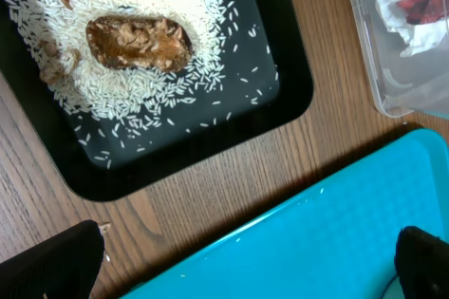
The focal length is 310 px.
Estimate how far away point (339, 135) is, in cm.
30.7
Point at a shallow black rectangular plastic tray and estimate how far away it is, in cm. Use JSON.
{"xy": [288, 82], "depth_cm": 26.5}
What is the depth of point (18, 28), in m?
0.200
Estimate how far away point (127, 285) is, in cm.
26.1
